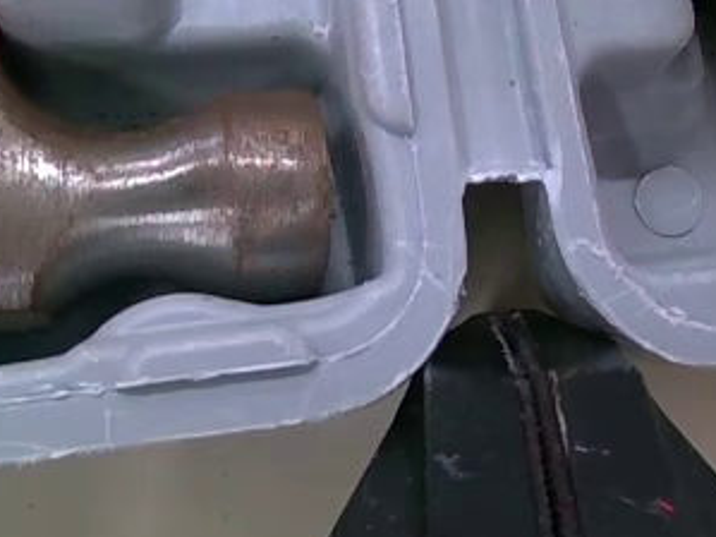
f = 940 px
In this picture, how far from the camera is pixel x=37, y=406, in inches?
3.0in
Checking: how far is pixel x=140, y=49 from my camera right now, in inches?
3.5in
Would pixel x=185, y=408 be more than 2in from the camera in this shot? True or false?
true
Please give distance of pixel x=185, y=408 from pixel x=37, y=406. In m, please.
0.012m
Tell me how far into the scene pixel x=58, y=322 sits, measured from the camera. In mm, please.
84mm
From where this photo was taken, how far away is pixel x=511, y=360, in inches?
3.3in
